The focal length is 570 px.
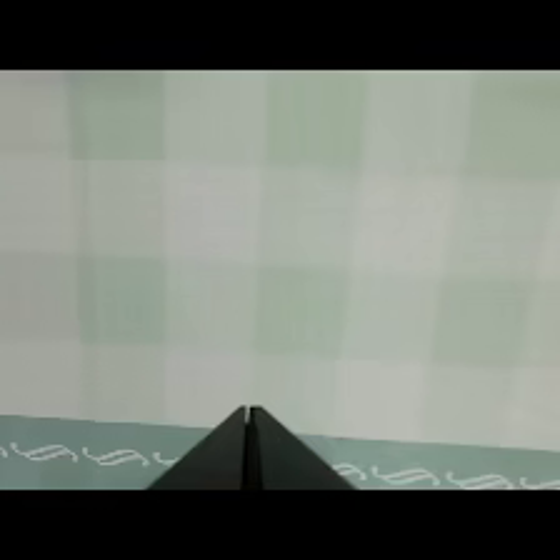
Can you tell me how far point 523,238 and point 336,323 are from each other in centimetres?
9.1

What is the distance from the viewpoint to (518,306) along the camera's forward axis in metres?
0.266

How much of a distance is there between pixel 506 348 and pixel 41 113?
0.777 ft

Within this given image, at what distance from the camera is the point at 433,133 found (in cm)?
24.4

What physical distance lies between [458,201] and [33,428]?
235 millimetres

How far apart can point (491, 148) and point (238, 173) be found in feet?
0.356

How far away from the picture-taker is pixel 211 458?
148mm

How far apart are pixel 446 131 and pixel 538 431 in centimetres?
15.4

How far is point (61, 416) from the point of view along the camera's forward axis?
0.963 feet

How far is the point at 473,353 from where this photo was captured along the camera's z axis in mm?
274

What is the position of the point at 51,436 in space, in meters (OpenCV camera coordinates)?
(-0.099, 0.065, 0.297)

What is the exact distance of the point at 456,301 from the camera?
26.7 centimetres

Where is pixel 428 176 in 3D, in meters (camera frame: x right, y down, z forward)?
(0.081, -0.059, 0.250)

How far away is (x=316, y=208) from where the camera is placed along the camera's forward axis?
10.10 inches

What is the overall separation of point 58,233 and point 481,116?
0.192 metres

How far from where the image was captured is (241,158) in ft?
0.822

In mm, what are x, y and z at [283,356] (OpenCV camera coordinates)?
(20, 22, 278)

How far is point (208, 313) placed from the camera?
0.273 meters
